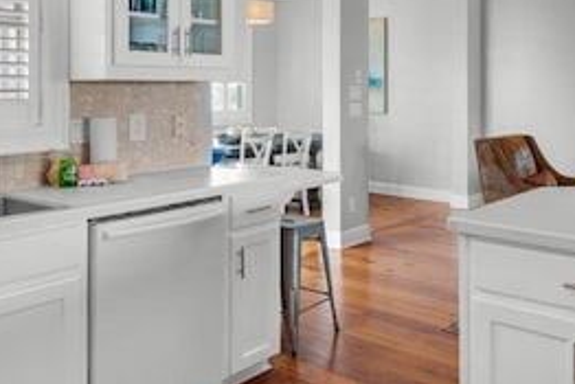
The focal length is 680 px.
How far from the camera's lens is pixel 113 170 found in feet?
9.59

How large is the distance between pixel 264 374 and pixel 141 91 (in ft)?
4.69

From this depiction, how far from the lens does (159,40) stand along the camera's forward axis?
2854 mm

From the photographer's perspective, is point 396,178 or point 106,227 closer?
point 106,227

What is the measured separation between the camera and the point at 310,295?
4.45 m

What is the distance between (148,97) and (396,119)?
5279mm

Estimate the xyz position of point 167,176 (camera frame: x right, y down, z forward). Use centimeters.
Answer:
(-54, -8, 313)

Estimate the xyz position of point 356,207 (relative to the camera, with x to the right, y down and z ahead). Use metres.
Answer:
(0.59, 0.11, 5.71)

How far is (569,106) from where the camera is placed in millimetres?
6492

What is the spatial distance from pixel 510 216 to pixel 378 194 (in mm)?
6304

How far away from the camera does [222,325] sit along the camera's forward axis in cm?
295

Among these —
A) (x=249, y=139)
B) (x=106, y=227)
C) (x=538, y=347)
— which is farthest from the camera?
(x=249, y=139)

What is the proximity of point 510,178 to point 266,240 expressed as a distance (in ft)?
8.25

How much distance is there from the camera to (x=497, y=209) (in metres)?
2.14

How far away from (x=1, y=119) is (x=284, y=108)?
6.71m

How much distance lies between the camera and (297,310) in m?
3.60

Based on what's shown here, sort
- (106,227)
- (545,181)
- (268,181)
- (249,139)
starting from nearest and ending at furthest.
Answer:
(106,227), (268,181), (545,181), (249,139)

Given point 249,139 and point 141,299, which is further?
point 249,139

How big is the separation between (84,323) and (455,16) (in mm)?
5744

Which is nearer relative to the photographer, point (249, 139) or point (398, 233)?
point (398, 233)

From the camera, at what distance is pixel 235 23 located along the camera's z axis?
321 centimetres

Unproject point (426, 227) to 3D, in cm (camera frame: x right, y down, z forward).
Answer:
(132, 31, 640)

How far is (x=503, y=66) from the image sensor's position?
6.89 meters
